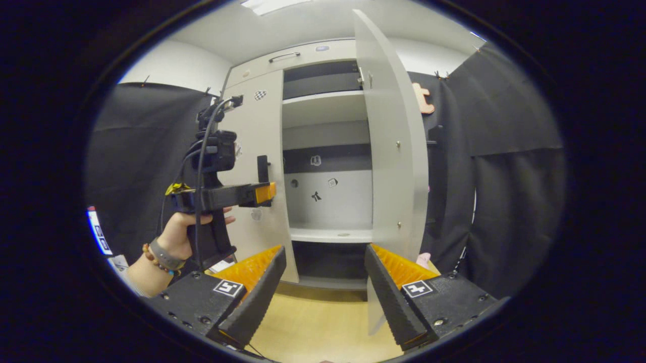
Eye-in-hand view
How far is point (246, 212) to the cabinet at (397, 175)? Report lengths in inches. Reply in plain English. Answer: Point (246, 212) and the cabinet at (397, 175) sit about 18.1 inches from each other.
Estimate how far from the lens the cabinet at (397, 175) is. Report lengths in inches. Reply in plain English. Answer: The distance between the camera and the cabinet at (397, 175) comes out to 6.6 inches.
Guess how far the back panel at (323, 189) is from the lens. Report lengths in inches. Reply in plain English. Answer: The back panel at (323, 189) is at a depth of 27.8 inches.
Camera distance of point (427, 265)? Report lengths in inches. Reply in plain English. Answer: From the viewpoint of this photo, point (427, 265) is 22.3 inches away.
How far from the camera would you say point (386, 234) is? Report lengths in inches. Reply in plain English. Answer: Seen from the camera, point (386, 234) lies at a depth of 9.0 inches.
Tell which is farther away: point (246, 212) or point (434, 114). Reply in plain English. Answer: In this photo, of point (246, 212) and point (434, 114), the more distant one is point (434, 114).
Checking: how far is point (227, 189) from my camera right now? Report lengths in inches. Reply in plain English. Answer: The range from the camera to point (227, 189) is 7.2 inches.
